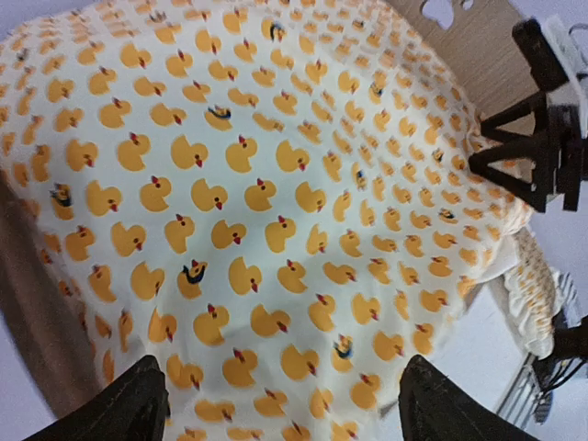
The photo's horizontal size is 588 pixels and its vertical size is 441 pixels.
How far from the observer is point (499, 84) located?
294 mm

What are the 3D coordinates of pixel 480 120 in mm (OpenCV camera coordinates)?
(199, -97, 269)

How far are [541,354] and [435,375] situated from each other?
540 millimetres

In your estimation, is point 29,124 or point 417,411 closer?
point 417,411

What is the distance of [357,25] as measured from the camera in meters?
0.260

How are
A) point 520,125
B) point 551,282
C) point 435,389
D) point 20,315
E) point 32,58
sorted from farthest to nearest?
point 551,282
point 520,125
point 32,58
point 20,315
point 435,389

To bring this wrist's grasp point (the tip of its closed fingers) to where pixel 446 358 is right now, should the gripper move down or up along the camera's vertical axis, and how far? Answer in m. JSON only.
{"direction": "down", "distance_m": 0.132}

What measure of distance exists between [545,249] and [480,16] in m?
0.562

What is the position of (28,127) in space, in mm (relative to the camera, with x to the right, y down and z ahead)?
(-127, -44, 114)

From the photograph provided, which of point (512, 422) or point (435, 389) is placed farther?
point (512, 422)

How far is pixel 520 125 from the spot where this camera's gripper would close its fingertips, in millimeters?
370

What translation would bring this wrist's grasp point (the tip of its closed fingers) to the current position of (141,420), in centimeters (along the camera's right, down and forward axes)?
(-4.4, 1.1, -1.7)

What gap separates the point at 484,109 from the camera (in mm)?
328

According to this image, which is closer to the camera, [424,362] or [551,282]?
[424,362]

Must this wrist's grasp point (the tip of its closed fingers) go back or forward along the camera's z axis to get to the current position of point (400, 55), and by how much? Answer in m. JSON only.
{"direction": "forward", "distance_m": 0.156}

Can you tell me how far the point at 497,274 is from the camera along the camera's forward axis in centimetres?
23.5

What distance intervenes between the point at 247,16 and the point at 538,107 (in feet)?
0.854

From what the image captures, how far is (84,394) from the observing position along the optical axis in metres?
0.104

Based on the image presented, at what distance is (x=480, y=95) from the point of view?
323mm

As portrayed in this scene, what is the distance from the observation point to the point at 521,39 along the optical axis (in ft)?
0.525

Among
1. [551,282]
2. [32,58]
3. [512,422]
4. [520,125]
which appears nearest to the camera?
[32,58]

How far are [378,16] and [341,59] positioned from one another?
116 millimetres

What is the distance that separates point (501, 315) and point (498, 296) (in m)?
0.034

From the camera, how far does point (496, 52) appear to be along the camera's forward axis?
0.907 feet

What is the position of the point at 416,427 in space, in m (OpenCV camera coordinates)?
(0.041, 0.067, 0.077)

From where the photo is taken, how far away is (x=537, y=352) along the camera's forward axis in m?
0.387

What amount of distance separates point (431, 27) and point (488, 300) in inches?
15.94
